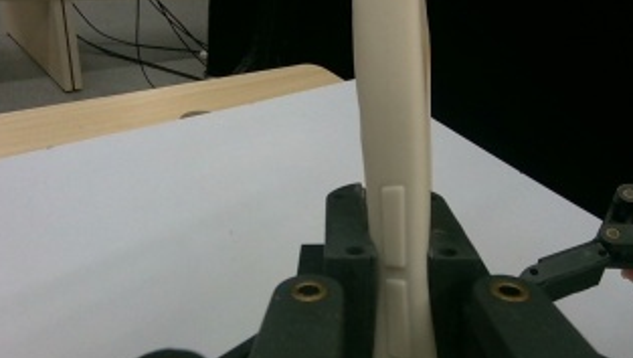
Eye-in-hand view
I'd like to know how much farther the spot at (164, 292) is than the spot at (49, 336) from where the camera is. Use meters.
0.037

I'd like to know how much farther the spot at (104, 17) is than the spot at (569, 261) from where the camera is. Use meters.
1.886

I'd like to know how much farther the spot at (524, 152) is than the spot at (304, 340) from where the camera is. Use meters.
0.919

Tell me how far into the scene the spot at (496, 330) sits, measured from the camera. Use meters.
0.061

distance the spot at (49, 336) and the spot at (496, 330)
Use meters.
0.252

Length of the straight line joining the spot at (164, 292) and the spot at (304, 340)? Use meters.
0.240

